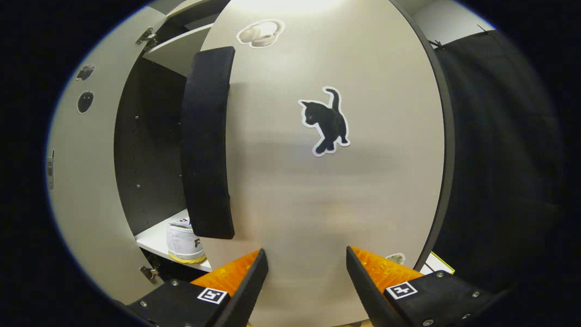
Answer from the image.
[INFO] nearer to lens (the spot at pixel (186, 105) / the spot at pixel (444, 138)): The spot at pixel (186, 105)
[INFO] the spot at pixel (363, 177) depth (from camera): 14 cm
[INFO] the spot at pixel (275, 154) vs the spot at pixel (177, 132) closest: The spot at pixel (275, 154)
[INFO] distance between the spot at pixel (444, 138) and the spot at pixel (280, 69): 18 cm
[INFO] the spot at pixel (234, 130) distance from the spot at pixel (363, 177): 11 cm
